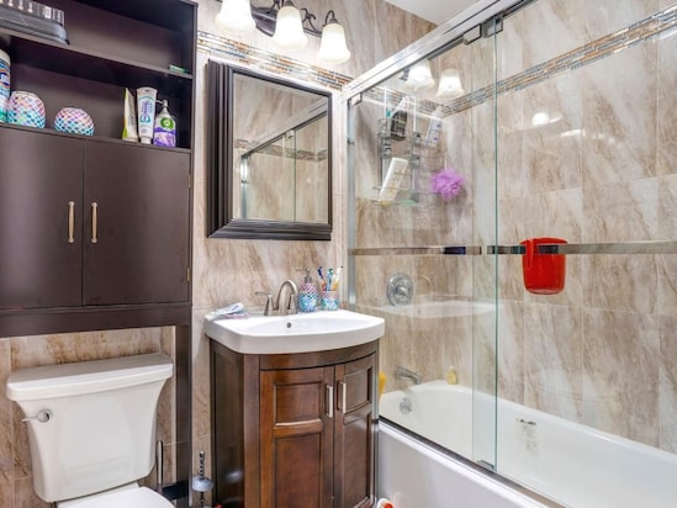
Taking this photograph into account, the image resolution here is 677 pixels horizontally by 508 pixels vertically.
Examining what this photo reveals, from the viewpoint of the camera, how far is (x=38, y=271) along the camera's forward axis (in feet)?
3.67

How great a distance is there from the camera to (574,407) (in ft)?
6.16

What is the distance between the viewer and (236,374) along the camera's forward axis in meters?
1.39

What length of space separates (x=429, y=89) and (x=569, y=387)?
5.26ft

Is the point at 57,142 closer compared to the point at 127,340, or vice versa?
the point at 57,142

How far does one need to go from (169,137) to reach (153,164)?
0.17 m

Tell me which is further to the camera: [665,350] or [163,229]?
[665,350]

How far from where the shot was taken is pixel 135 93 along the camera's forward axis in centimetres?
146

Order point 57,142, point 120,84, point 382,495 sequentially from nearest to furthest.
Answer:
point 57,142 < point 120,84 < point 382,495

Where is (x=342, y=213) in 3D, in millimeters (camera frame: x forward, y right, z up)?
(2155, 17, 223)

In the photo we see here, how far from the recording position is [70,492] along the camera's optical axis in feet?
3.95

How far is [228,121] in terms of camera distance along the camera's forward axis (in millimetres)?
1688

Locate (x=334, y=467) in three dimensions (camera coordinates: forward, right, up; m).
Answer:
(1.46, -0.02, -0.81)

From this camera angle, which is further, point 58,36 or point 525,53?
point 525,53

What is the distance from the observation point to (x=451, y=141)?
1951mm

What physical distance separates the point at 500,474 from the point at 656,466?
659mm

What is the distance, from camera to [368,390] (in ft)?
5.28

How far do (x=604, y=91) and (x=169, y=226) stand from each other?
6.37 feet

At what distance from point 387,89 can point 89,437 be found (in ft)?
6.55

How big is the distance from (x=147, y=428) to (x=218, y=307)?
553 millimetres

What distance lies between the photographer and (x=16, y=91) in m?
1.19

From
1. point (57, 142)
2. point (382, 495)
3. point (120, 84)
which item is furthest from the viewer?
point (382, 495)

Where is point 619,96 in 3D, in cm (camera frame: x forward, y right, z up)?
(174, 121, 68)
